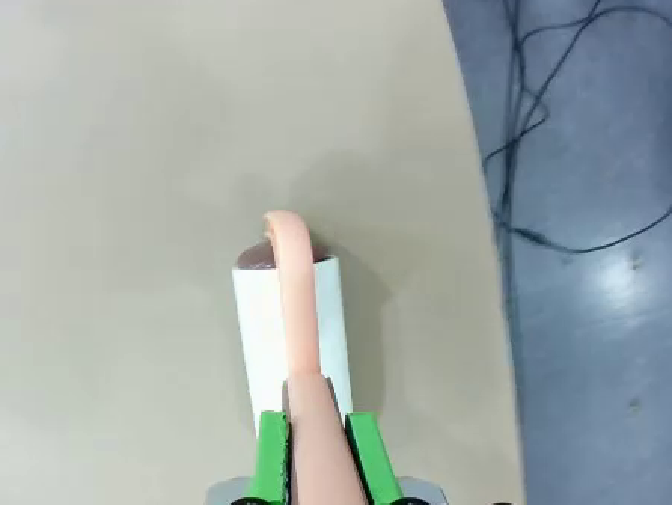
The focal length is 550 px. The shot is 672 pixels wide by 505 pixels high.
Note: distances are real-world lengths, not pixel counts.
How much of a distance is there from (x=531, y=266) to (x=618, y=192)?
252 mm

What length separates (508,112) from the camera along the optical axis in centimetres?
107.5

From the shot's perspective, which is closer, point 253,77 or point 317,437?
point 317,437

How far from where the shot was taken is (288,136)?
0.809 feet

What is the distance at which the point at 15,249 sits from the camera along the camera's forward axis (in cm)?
28.6

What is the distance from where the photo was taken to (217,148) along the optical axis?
0.254m

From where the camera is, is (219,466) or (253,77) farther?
(219,466)

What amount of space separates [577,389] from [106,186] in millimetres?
1146

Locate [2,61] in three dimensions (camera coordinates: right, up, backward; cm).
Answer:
(-19.6, 11.8, -27.0)

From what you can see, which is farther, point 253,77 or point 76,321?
point 76,321

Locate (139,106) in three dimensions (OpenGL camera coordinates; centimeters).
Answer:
(-9.8, 7.5, -25.8)

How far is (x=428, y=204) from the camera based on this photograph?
240 mm

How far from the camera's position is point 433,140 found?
9.25 inches

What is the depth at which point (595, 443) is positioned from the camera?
114.1cm

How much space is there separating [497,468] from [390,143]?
6.61 inches

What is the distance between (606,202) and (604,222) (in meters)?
0.042

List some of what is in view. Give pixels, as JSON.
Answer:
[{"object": "pink roller", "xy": [290, 326]}]

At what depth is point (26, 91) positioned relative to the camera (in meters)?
0.269
